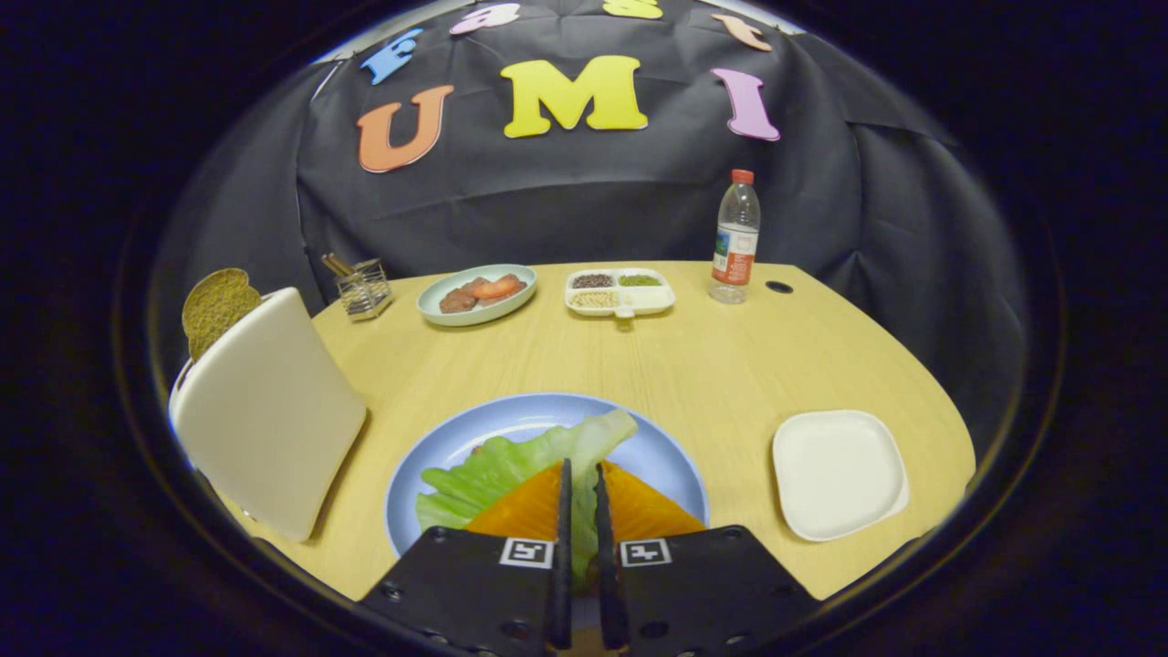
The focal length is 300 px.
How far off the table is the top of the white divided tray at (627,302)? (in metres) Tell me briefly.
It reaches 0.018 m.
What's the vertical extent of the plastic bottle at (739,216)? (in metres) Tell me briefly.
Its top is 0.231 m up.
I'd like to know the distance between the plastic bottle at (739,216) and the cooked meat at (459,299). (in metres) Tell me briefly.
Looks like 0.465 m.
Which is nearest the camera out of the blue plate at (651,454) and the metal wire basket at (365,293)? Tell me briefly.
The blue plate sits closer.
